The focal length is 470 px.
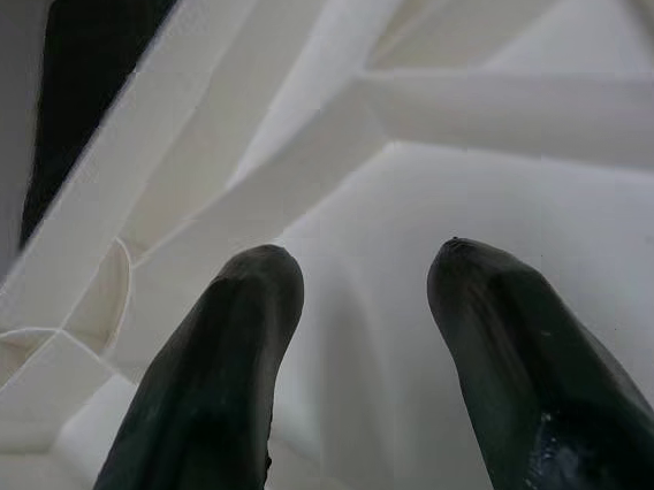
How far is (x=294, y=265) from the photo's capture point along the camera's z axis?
0.10 m

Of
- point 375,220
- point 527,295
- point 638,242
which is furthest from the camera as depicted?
point 375,220

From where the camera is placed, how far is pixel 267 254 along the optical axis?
0.09 meters

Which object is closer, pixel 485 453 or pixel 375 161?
pixel 485 453

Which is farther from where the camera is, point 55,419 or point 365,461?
point 55,419

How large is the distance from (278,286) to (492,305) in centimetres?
3.6

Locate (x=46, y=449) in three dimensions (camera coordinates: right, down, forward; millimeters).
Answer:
(-114, 83, 188)

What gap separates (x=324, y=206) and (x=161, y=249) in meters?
0.06

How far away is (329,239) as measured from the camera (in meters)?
0.15

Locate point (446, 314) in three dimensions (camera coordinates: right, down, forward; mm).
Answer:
(23, 13, 90)

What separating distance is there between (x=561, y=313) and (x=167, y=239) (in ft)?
0.42

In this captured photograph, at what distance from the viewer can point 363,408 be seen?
127mm

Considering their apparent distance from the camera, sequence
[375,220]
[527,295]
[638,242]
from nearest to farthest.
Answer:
[527,295] → [638,242] → [375,220]

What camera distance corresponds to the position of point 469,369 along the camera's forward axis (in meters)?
0.08

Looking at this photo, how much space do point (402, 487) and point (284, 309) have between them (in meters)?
0.06

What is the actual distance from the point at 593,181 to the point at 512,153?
22 millimetres

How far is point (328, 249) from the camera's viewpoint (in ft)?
0.51

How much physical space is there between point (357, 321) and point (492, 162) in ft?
0.20

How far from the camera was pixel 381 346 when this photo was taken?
13.1cm

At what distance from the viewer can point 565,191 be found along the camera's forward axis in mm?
121

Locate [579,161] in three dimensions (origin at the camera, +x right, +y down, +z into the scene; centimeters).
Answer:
(6.6, -2.2, 12.2)

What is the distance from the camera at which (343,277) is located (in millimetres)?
147
